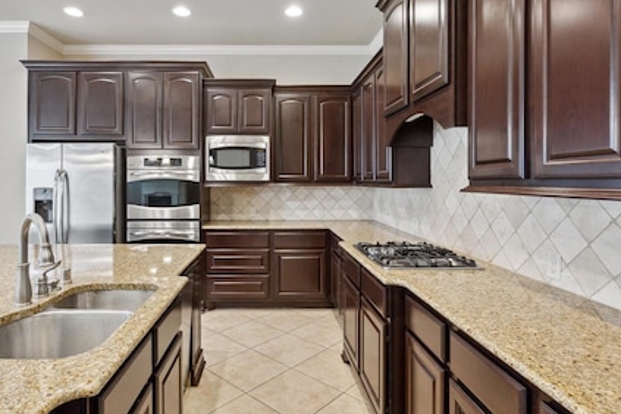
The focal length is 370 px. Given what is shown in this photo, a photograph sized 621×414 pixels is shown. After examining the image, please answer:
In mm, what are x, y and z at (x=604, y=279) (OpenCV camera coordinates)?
(1033, 249, 1507)

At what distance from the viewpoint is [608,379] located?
3.17ft

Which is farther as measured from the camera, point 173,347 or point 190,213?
point 190,213

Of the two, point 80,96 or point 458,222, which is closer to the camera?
point 458,222

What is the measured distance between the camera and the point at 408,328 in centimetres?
178

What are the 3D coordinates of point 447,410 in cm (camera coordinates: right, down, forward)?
(47, 72, 147)

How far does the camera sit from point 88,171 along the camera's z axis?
3.17 metres

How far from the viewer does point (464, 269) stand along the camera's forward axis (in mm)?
1950

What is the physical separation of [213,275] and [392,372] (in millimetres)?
2288

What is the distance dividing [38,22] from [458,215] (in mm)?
4184

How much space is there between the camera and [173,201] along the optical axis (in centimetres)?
351

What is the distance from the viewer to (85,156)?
316 centimetres

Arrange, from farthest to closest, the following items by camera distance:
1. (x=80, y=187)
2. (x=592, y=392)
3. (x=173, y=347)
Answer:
(x=80, y=187) > (x=173, y=347) > (x=592, y=392)

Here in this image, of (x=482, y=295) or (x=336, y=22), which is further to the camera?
(x=336, y=22)

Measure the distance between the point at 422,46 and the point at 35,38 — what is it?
3878 mm

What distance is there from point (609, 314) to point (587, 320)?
126mm

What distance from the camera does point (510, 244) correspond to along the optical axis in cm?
200

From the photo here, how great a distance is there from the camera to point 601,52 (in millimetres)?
1026

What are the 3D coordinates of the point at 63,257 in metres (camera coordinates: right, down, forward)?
(-1.36, 0.28, 1.89)

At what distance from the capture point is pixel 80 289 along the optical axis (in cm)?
144

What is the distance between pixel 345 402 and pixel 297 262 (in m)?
1.63

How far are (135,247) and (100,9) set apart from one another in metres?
2.35

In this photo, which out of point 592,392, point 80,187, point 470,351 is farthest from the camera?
point 80,187
